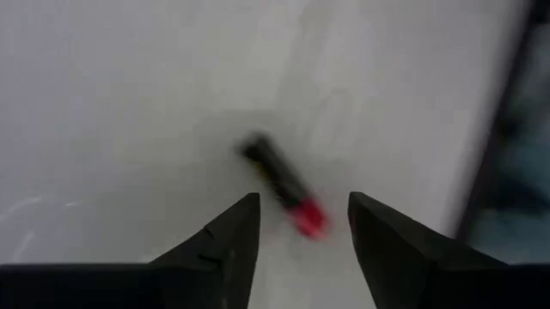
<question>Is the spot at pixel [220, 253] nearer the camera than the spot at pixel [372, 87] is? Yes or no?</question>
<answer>yes</answer>
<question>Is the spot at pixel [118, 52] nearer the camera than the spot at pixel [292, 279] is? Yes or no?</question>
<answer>yes</answer>
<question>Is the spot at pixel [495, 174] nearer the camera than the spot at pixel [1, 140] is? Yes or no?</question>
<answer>no</answer>
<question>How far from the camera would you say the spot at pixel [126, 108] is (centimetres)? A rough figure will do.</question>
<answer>12 centimeters</answer>
